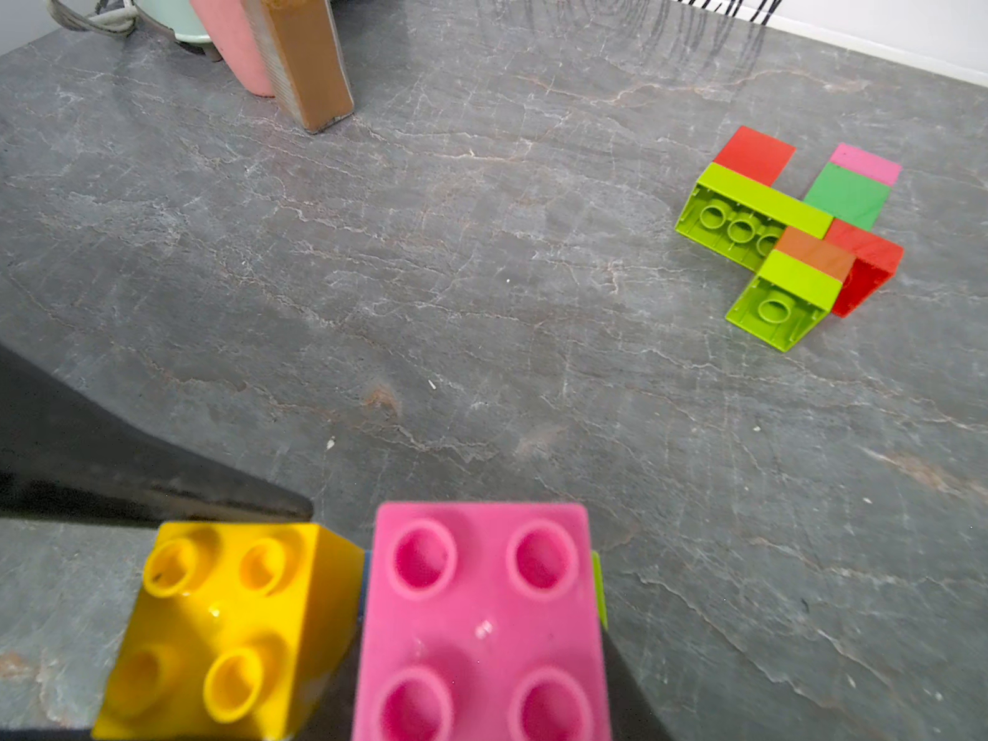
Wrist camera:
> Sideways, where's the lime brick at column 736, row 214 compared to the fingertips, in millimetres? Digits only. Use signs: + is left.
-137
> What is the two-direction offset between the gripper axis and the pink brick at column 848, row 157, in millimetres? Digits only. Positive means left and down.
(-198, -84)
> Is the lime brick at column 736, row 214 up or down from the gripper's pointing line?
up
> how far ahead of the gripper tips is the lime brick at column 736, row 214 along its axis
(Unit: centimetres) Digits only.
17.5
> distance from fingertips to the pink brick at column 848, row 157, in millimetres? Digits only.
286
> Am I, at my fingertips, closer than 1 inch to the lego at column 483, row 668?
No
